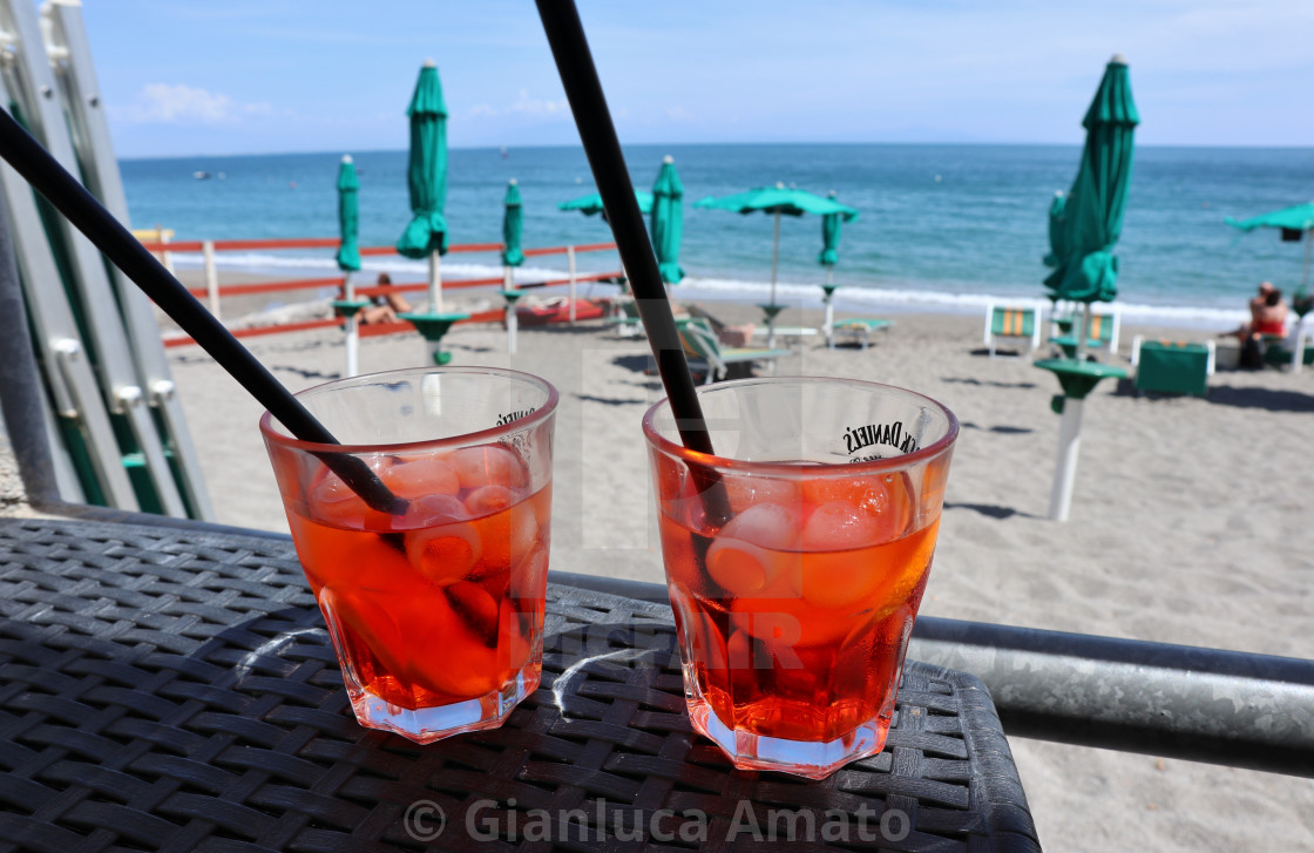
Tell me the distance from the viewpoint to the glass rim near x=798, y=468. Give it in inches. 12.1 in.
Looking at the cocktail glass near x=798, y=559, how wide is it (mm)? 74 mm.
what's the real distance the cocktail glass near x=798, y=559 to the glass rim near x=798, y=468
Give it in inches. 1.0 in.
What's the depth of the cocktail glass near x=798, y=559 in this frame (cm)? 31.4 cm.
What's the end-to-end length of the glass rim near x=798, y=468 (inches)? 3.3 in.
